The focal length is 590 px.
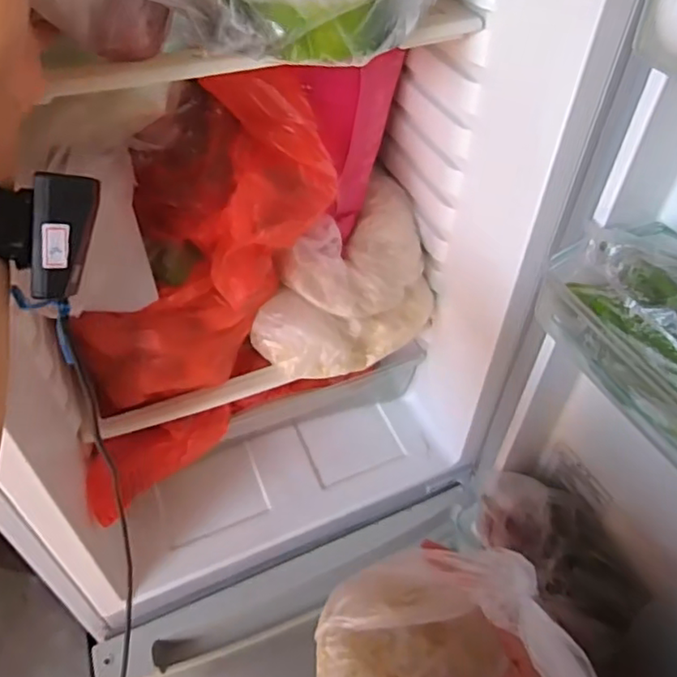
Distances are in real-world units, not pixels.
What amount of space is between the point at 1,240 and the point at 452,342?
52.6 cm

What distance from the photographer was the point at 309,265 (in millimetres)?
633

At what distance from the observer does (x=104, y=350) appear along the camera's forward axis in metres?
0.594

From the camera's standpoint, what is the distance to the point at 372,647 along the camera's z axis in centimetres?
41.9

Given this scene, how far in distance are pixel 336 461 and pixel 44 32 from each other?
2.053 ft

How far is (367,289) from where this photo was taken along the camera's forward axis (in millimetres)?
638

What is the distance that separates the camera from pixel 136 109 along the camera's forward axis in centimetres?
48.8

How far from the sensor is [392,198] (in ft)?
2.209

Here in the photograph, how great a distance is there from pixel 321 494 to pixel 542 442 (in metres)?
0.309

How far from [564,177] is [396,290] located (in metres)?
0.225

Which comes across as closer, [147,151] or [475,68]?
[475,68]

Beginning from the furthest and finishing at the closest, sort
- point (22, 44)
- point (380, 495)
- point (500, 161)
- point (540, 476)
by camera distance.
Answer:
point (380, 495), point (540, 476), point (500, 161), point (22, 44)

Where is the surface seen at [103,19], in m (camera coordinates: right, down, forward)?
(-0.151, -0.207, 0.362)

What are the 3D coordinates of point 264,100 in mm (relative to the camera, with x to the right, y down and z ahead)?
(-63, -210, 496)

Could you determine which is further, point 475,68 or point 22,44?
point 475,68

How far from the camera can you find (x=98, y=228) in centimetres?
51.7

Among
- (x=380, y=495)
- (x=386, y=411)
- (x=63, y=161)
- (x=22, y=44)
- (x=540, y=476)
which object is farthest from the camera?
(x=386, y=411)

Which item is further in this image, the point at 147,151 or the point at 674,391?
the point at 147,151

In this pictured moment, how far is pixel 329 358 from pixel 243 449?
0.826 ft

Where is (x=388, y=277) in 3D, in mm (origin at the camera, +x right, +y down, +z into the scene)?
(57, -70, 638)

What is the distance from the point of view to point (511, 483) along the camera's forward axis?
628 mm

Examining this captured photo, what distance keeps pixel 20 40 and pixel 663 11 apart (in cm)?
32.1

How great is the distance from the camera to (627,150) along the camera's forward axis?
34.8 cm
